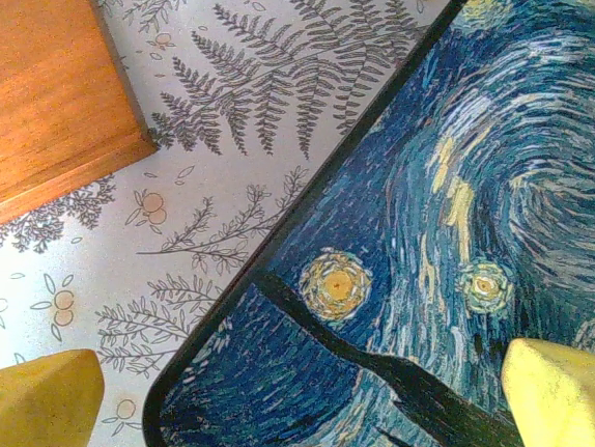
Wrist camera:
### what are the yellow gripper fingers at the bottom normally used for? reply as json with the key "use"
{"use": "gripping and holding objects"}

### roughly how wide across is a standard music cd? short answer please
about 12 cm

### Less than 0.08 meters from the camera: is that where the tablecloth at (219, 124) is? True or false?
false

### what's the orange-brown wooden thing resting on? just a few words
a pale surface with plant drawings

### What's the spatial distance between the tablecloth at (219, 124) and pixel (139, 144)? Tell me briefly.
Around 0.040 meters, point to point.

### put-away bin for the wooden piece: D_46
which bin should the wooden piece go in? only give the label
D_46

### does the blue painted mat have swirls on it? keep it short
yes, it does

